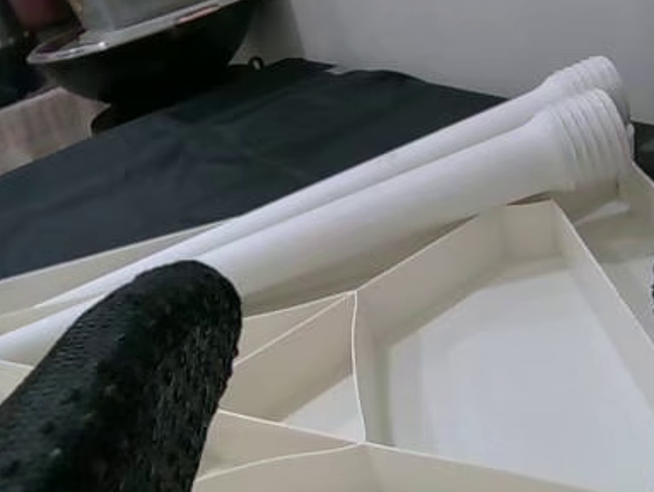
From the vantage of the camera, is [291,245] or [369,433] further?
[291,245]

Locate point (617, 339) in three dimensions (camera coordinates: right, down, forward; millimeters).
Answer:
(118, 38, 274)

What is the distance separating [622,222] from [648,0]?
0.187 m

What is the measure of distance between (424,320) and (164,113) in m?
0.604

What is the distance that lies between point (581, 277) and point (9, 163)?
100.3 centimetres

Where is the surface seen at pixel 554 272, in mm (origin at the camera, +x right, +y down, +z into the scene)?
(115, 14, 344)

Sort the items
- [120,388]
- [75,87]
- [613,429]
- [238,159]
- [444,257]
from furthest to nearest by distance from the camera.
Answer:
[75,87], [238,159], [444,257], [613,429], [120,388]

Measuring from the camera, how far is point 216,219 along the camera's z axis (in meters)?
0.553

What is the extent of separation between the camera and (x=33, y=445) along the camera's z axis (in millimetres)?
63

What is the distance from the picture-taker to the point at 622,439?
0.238m

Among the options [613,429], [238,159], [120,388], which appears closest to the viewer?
[120,388]

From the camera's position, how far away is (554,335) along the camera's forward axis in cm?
30.1

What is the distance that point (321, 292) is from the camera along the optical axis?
39.5 cm

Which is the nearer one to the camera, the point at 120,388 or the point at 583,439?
the point at 120,388

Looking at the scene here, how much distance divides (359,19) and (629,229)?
0.534 meters

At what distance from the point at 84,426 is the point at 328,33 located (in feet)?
2.817

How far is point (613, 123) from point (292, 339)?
19.2 centimetres

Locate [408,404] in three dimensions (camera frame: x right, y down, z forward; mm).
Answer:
(34, 66, 288)

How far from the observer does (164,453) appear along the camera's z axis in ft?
0.257

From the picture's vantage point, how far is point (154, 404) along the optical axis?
0.076m

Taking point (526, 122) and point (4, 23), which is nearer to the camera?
point (526, 122)

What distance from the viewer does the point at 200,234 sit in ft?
1.438

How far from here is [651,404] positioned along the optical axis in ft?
0.805
